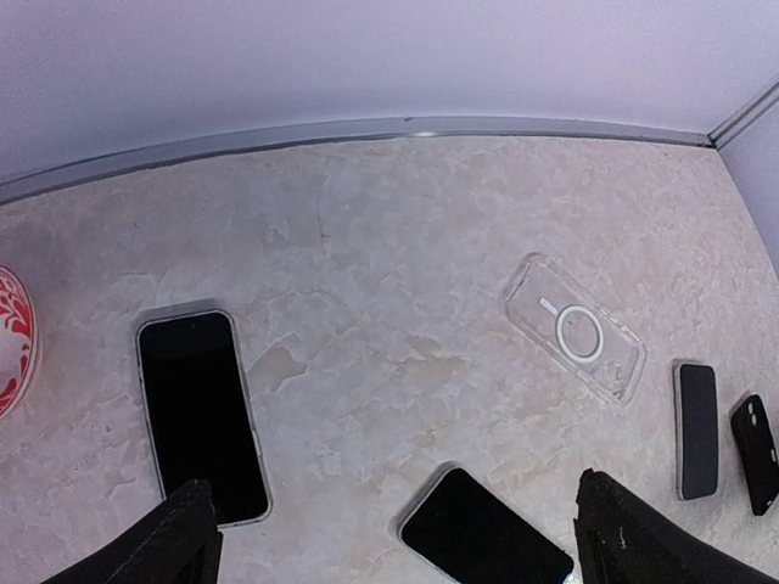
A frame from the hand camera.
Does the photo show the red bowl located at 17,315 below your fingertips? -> No.
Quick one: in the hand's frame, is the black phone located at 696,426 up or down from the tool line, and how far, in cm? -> You'd move 19.8 centimeters down.
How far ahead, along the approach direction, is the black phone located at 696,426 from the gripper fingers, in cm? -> Still 19.7 centimeters.
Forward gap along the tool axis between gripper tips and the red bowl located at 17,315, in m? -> The red bowl located at 17,315 is 0.144 meters ahead.
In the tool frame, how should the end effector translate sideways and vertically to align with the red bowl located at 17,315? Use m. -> It's 0.281 meters to the left and 0.032 meters down.
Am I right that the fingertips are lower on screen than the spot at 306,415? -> Yes.
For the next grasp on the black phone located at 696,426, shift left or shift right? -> Easy: right.
